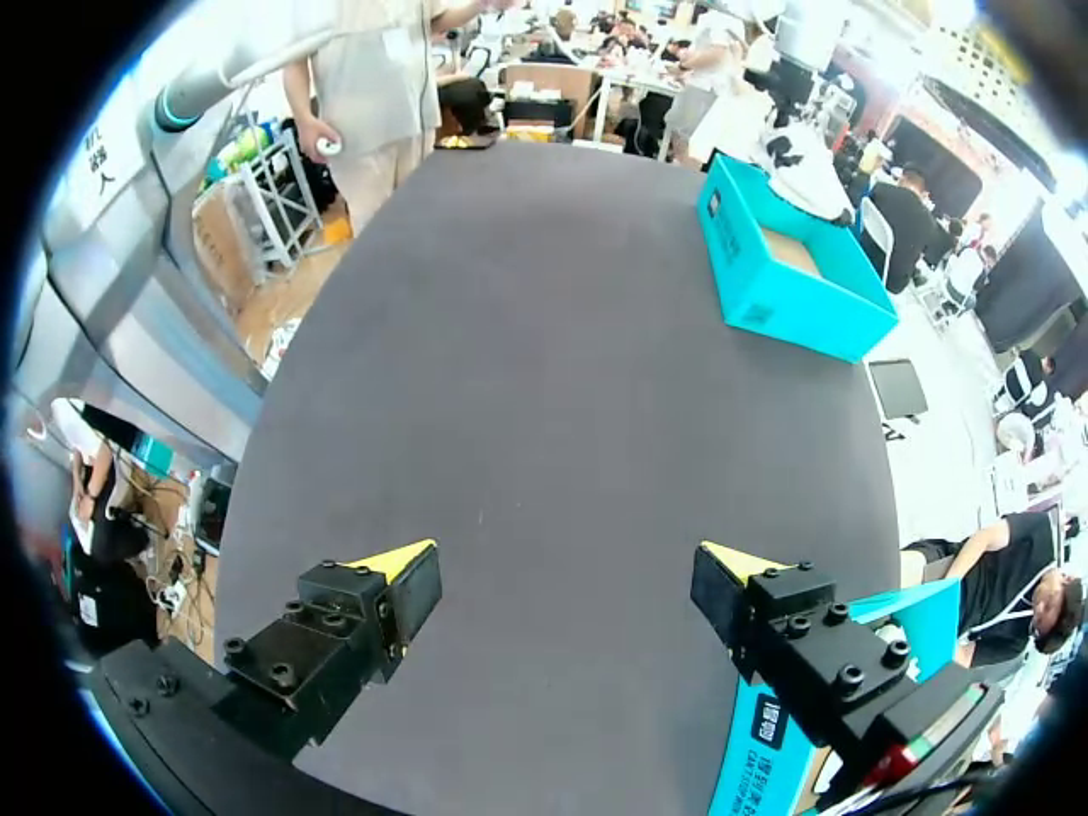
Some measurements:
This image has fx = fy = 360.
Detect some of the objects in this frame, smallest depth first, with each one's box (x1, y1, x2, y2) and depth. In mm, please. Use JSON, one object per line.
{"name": "turquoise open box", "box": [697, 155, 898, 362], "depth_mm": 400}
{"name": "brown cardboard box", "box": [760, 226, 823, 277], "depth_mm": 618}

